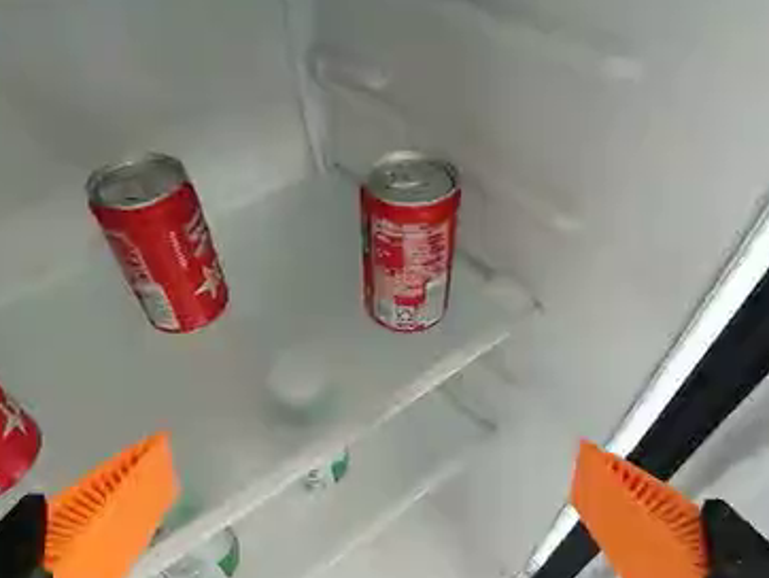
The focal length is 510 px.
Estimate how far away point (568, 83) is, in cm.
25.6
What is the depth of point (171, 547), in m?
0.255
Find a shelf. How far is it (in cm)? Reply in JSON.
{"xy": [264, 317], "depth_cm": 35.7}
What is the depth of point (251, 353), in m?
0.336
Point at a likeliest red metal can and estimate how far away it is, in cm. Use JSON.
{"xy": [408, 245], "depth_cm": 28.2}
